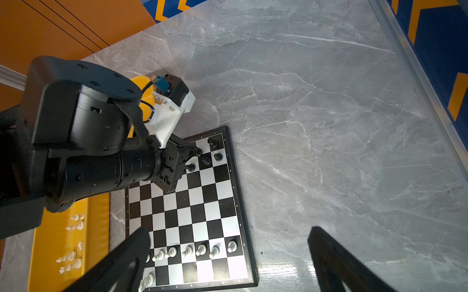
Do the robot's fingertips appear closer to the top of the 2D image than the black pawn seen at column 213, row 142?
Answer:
No.
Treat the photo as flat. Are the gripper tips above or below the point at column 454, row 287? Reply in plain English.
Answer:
In the photo, the gripper tips are above the point at column 454, row 287.
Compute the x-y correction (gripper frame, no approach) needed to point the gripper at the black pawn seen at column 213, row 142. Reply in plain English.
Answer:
It's 29 millimetres to the left and 76 millimetres down in the gripper's frame.
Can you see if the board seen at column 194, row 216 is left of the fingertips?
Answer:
yes
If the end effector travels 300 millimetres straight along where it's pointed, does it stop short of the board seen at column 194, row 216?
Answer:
no
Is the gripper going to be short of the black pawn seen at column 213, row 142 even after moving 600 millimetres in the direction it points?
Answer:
no
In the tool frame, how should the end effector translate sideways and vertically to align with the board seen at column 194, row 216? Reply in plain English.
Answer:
Aligning the claw with the board seen at column 194, row 216 in the gripper's frame takes 68 millimetres to the left and 195 millimetres down.
